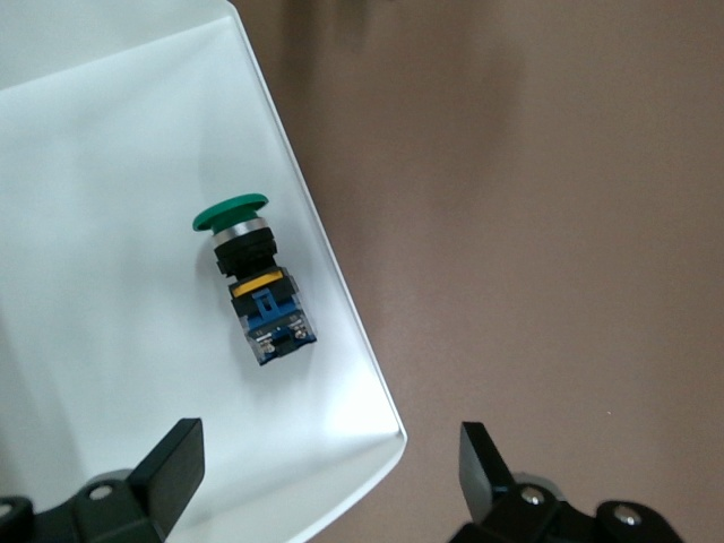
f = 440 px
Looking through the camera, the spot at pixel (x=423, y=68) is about 31.5 cm away.
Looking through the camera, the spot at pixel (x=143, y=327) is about 23.9 cm away.
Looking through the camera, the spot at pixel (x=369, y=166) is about 31.3 cm away.
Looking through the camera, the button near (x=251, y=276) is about 20.5 cm away.
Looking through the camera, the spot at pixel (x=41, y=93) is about 24.0 cm away.
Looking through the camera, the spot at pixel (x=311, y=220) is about 24.9 cm away.
